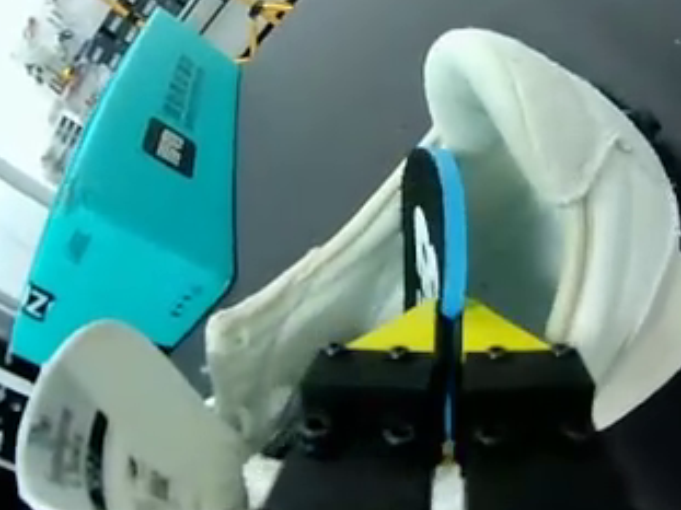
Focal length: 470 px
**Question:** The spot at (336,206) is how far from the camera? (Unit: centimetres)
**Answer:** I'd say 30.8 cm.

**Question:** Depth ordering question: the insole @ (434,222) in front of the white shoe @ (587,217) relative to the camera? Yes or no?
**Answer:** No.

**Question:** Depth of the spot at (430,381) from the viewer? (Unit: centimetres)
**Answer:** Around 8.3 cm.

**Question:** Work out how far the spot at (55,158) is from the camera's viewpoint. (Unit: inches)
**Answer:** About 118.9 in.

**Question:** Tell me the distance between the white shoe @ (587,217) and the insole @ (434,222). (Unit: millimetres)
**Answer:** Straight line: 40 mm.

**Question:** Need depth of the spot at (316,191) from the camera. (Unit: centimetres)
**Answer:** 33.6 cm, roughly.

